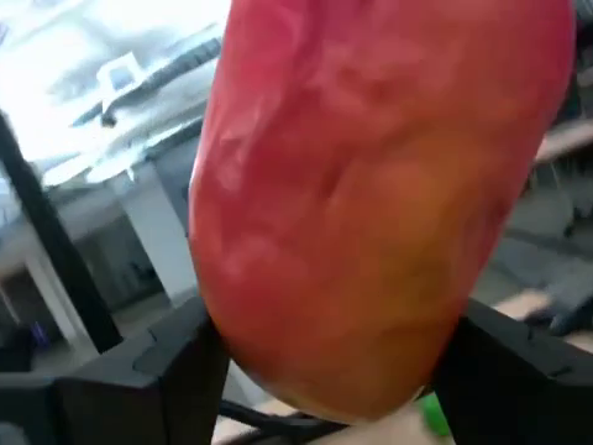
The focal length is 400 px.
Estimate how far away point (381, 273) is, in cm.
6.1
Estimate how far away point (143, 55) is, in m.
3.568
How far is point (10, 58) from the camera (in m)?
2.994
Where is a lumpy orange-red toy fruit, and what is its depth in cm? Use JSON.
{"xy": [386, 98], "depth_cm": 5.3}
